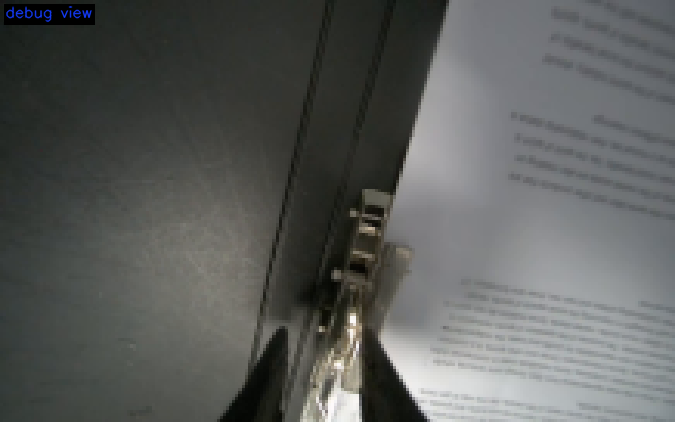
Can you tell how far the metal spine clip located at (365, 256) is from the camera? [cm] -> About 9.5 centimeters
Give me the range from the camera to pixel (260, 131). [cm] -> About 8.7 centimeters
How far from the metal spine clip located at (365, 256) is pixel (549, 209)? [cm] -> About 7.7 centimeters
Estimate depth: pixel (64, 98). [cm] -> About 8.2 centimeters
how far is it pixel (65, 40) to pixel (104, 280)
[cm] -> About 8.2 centimeters
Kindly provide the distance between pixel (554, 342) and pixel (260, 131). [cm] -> About 15.9 centimeters
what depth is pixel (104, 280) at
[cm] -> About 9.7 centimeters
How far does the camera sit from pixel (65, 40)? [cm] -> About 7.8 centimeters
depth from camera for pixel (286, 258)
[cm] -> About 9.8 centimeters
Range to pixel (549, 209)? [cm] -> About 9.6 centimeters
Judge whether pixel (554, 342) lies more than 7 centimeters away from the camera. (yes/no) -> Yes
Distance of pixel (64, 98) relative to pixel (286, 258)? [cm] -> About 9.4 centimeters
